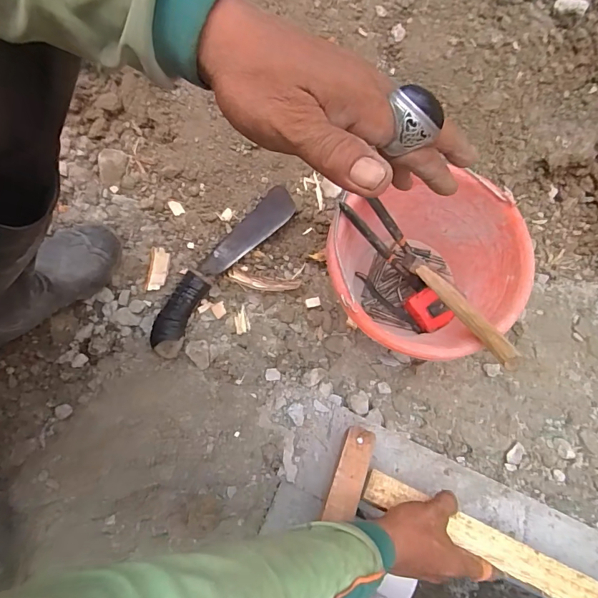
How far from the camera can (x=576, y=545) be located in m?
0.51

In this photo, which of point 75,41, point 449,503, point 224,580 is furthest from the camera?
point 449,503

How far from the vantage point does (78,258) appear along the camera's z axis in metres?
0.59

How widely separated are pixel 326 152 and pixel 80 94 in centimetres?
68.3

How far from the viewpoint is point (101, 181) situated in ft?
2.17

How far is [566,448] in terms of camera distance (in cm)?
55.6

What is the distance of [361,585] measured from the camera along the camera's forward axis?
1.185 feet

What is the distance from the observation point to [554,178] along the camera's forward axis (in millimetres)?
720

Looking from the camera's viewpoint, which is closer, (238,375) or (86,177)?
(238,375)

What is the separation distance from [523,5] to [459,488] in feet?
2.55

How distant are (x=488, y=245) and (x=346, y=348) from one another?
0.792ft

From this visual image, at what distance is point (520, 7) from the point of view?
2.230 feet

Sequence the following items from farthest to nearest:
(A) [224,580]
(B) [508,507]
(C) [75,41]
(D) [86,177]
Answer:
(D) [86,177] > (B) [508,507] > (A) [224,580] > (C) [75,41]

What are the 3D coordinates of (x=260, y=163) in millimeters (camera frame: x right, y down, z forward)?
(-64, -226, 675)

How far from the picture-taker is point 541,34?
67.3 centimetres

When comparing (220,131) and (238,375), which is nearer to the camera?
(238,375)

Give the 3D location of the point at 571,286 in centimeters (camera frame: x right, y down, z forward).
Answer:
(45.3, -2.1, 67.2)

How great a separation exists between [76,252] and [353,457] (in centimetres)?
48.2

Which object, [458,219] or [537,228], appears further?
[537,228]

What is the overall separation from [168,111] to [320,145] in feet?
1.84

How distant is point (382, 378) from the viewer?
0.60 metres

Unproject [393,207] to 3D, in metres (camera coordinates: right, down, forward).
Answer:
(0.135, -0.132, 0.580)

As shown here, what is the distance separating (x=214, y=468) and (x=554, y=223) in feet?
2.25
